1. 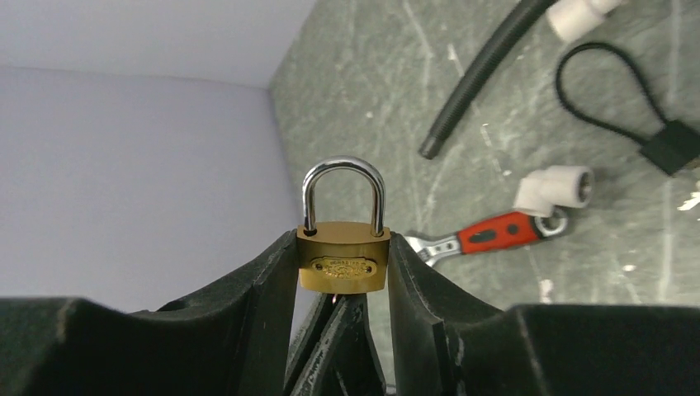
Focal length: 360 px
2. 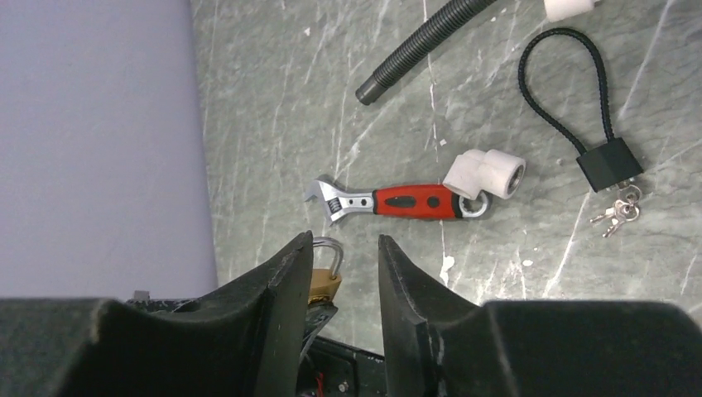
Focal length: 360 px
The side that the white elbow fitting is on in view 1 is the right.
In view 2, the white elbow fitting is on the right.
